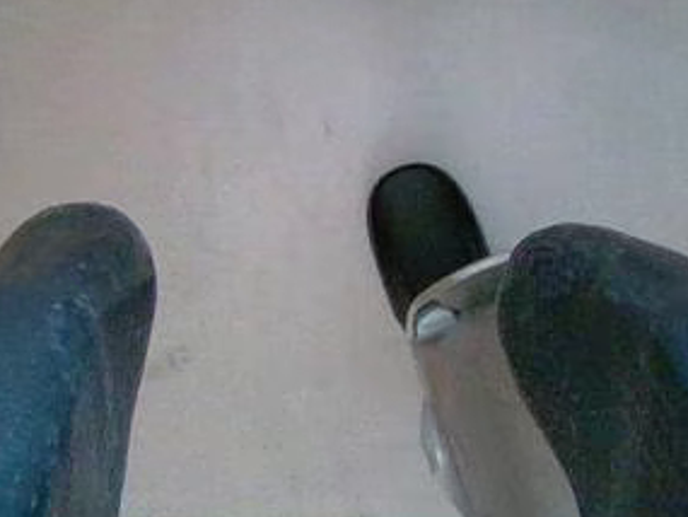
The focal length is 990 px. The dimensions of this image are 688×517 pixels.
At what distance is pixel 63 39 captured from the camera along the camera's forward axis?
0.647 metres

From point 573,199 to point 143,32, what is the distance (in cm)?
30.7

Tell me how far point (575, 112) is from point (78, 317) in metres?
0.609

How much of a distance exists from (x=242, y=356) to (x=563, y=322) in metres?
0.589

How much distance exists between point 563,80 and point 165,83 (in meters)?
0.264

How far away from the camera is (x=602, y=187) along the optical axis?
25.70 inches

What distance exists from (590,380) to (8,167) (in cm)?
62.8

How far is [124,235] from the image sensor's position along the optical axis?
0.298 ft

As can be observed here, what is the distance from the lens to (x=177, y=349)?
672 mm

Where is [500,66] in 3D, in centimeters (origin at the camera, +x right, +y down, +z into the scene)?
(10.2, -12.7, 64.5)

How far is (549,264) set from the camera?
9.5cm

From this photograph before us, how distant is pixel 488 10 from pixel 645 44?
10.3 cm

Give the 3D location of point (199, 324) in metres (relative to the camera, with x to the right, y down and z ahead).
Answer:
(-0.100, 0.045, 0.670)

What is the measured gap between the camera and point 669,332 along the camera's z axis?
0.242 ft

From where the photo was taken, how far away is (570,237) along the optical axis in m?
0.095

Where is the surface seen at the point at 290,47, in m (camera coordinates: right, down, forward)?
(-0.036, -0.141, 0.646)

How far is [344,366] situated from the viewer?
0.670 metres

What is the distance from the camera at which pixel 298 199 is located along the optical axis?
2.162ft
